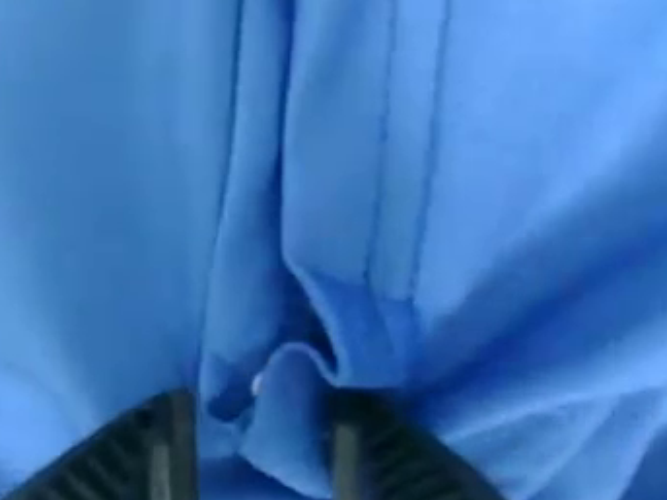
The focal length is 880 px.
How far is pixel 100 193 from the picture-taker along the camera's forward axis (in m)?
0.106

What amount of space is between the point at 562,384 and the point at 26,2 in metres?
0.079

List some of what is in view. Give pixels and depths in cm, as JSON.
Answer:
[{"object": "blue shirt", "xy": [16, 250], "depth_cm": 10.7}]

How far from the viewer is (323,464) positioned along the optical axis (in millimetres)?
120

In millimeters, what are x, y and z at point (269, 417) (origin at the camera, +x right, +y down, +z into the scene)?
(-9, 22, 117)

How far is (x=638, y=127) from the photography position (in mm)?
110

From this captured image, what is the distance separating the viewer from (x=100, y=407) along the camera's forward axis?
0.386ft

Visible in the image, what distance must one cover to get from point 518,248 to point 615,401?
2.6cm

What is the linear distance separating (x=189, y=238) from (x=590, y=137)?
0.165 feet

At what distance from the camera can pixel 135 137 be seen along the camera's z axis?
0.343ft

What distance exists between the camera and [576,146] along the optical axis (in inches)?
4.34

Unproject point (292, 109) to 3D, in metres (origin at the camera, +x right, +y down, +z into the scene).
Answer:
(-0.005, -0.016, 0.103)

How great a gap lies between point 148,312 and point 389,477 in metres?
0.037

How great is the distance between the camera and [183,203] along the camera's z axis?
0.357ft

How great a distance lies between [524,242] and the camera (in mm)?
114
